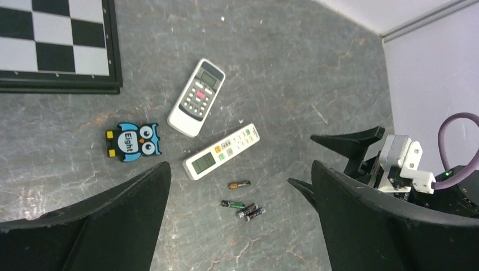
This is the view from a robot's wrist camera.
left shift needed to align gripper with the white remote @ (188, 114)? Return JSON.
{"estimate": true}
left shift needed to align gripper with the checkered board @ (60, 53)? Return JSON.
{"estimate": true}
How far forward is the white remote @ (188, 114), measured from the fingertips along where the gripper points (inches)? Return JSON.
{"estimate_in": 7.6}
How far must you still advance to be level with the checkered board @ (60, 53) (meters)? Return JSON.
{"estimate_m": 0.179}
